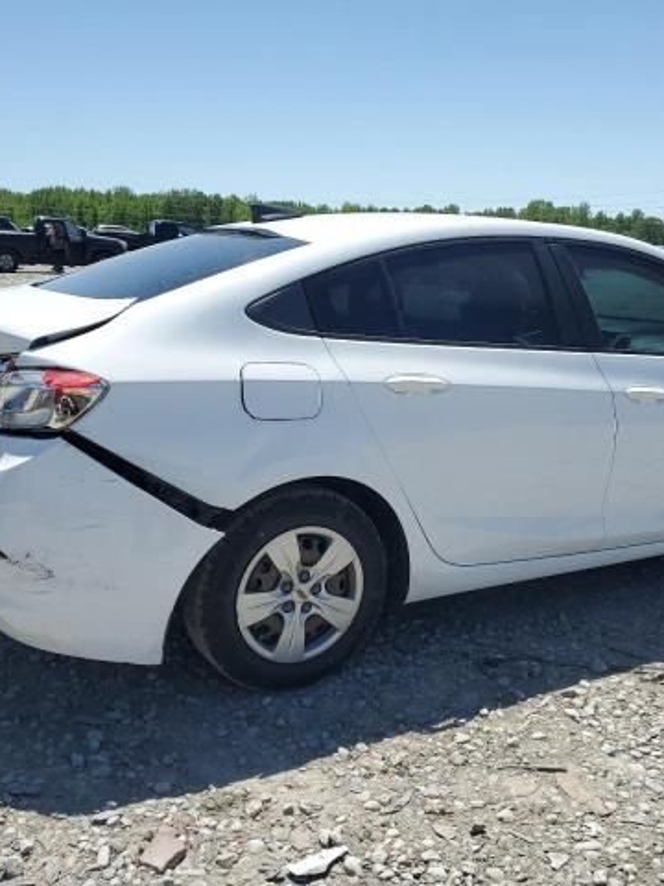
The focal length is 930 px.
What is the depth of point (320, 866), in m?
2.40
